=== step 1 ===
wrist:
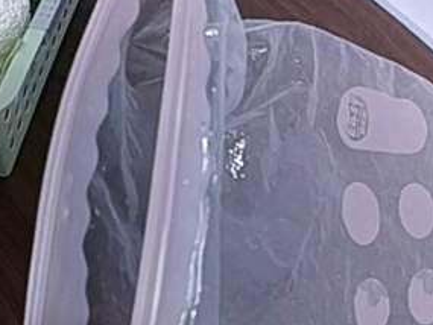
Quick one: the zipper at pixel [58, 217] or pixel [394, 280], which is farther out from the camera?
Pixel [394, 280]

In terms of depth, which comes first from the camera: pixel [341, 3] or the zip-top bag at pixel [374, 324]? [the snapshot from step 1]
The zip-top bag at pixel [374, 324]

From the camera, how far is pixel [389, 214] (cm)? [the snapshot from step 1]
29.0 cm

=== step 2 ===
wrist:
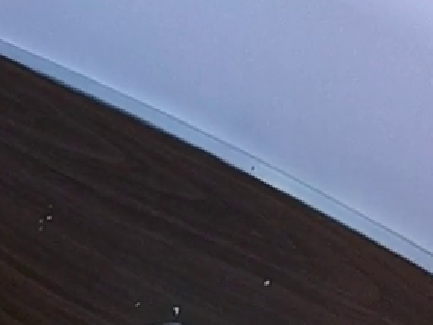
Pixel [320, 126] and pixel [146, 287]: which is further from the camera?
Pixel [320, 126]

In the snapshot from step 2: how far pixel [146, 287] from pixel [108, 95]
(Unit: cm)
22.5 cm

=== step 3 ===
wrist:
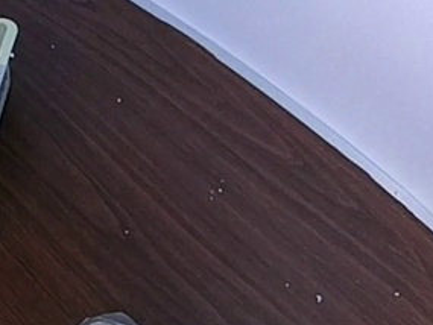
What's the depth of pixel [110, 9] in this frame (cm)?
61.6 cm

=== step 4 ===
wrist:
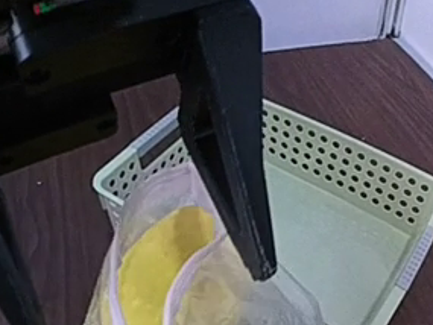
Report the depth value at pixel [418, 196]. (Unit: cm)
50.7 cm

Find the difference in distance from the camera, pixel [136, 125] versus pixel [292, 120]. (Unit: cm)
11.8 cm

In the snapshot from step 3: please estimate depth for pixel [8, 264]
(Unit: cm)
39.7 cm

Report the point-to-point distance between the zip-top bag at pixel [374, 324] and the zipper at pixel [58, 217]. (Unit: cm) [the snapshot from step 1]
22.2 cm

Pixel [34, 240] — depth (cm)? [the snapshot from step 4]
53.2 cm

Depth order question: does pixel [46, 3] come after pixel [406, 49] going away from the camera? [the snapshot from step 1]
No

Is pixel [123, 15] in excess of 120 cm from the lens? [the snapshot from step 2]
No

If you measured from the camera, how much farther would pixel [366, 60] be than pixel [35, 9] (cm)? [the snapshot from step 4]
66.6 cm

